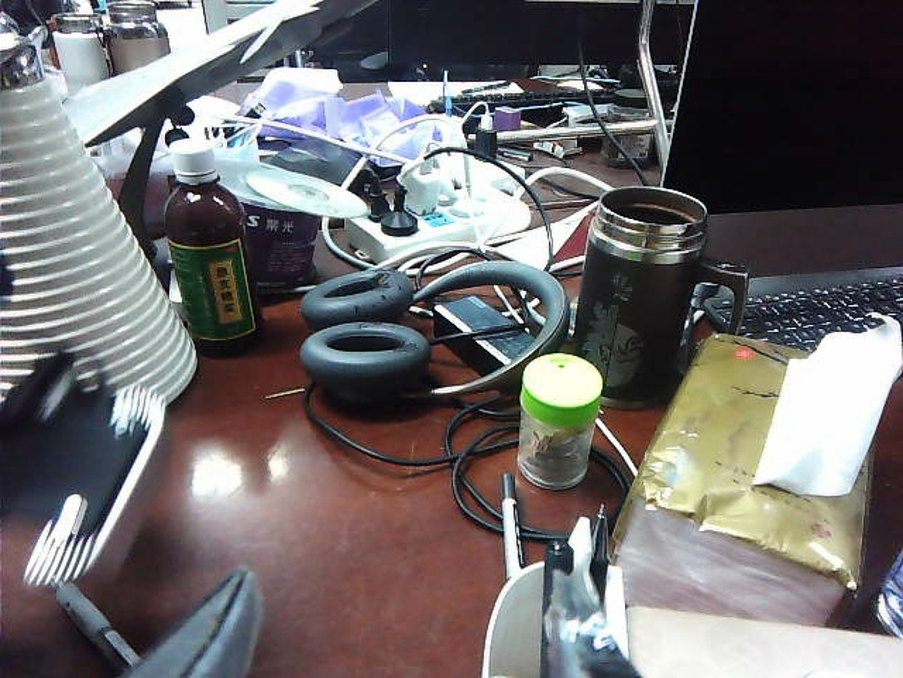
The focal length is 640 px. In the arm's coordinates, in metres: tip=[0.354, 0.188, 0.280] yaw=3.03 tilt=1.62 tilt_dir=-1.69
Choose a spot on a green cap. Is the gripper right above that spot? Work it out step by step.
Green cap: at (562, 384)
Going straight down, the gripper lands: below the picture
Error right in the picture: about 0.069 m
Error up in the picture: about 0.273 m
Picture right, in the arm's axes = (cos(yaw), sin(yaw)) = (cos(3.03), sin(3.03)) = (-0.994, 0.111)
Picture up, in the arm's axes = (-sin(yaw), cos(yaw)) = (-0.111, -0.994)
Move = error right * picture right + error up * picture up = 0.069 * (-0.994, 0.111) + 0.273 * (-0.111, -0.994) = (-0.099, -0.264) m
Target = tip + move = (0.354, 0.188) + (-0.099, -0.264) = (0.255, -0.076) m
Length of the move = sqrt((-0.099)^2 + (-0.264)^2) = 0.282 m
Lined up (within 0.02 m)? 0.282 >= 0.02, so no
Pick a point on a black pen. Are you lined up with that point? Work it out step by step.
Black pen: at (510, 497)
Going straight down, the gripper lands: below the picture
Error right in the picture: about 0.037 m
Error up in the picture: about 0.241 m
Picture right, in the arm's axes = (cos(yaw), sin(yaw)) = (cos(3.03), sin(3.03)) = (-0.994, 0.111)
Picture up, in the arm's axes = (-sin(yaw), cos(yaw)) = (-0.111, -0.994)
Move = error right * picture right + error up * picture up = 0.037 * (-0.994, 0.111) + 0.241 * (-0.111, -0.994) = (-0.064, -0.235) m
Target = tip + move = (0.354, 0.188) + (-0.064, -0.235) = (0.290, -0.047) m
Length of the move = sqrt((-0.064)^2 + (-0.235)^2) = 0.244 m
Lined up (within 0.02 m)? 0.244 >= 0.02, so no
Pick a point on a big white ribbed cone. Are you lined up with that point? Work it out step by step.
Big white ribbed cone: at (89, 297)
Going straight down, the gripper lands: below the picture
Error right in the picture: about -0.246 m
Error up in the picture: about 0.325 m
Picture right, in the arm's axes = (cos(yaw), sin(yaw)) = (cos(3.03), sin(3.03)) = (-0.994, 0.111)
Picture up, in the arm's axes = (-sin(yaw), cos(yaw)) = (-0.111, -0.994)
Move = error right * picture right + error up * picture up = -0.246 * (-0.994, 0.111) + 0.325 * (-0.111, -0.994) = (0.208, -0.350) m
Target = tip + move = (0.354, 0.188) + (0.208, -0.350) = (0.562, -0.162) m
Length of the move = sqrt(0.208^2 + (-0.350)^2) = 0.407 m
Lined up (within 0.02 m)? 0.407 >= 0.02, so no
